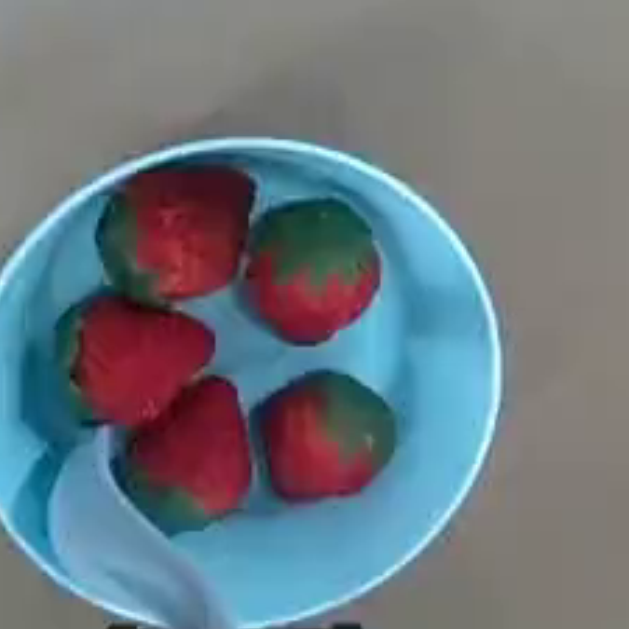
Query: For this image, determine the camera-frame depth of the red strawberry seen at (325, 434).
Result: about 0.267 metres
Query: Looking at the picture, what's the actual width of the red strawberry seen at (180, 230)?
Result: about 0.034 metres
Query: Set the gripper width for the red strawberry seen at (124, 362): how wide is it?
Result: about 0.031 metres
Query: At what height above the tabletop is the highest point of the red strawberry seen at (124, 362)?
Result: about 0.030 metres
